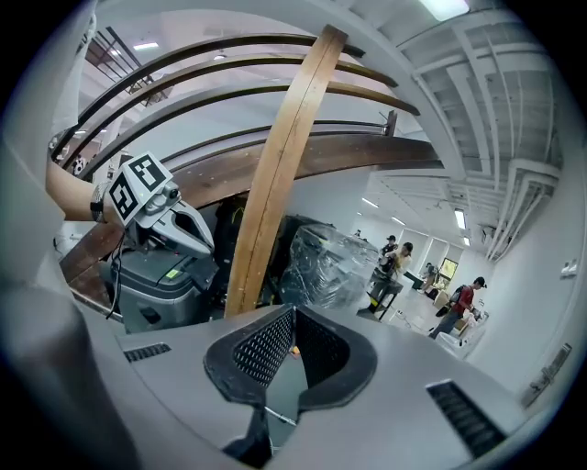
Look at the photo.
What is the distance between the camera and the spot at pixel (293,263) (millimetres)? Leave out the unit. 1147
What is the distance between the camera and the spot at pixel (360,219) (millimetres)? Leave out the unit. 4274
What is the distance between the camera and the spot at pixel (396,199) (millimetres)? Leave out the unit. 3569
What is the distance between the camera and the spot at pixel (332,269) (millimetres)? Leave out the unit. 911
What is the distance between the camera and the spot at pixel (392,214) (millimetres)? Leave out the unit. 4199
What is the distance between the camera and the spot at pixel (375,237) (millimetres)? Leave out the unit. 4511
